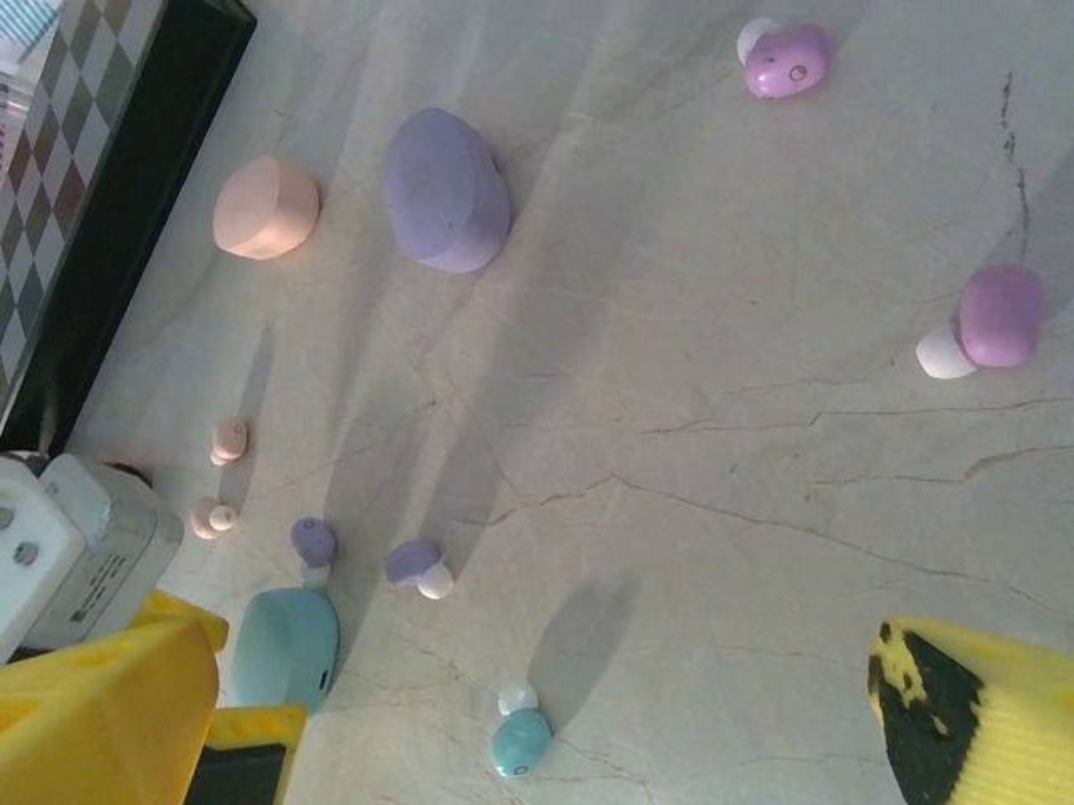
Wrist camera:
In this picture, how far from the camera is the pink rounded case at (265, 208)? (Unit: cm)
29 cm
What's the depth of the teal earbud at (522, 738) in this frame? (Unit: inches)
8 in
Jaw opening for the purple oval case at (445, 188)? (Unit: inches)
2 in
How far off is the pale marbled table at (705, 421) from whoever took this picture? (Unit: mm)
185 mm
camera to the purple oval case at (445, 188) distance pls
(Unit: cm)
22 cm
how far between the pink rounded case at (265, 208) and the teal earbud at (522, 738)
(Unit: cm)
24 cm
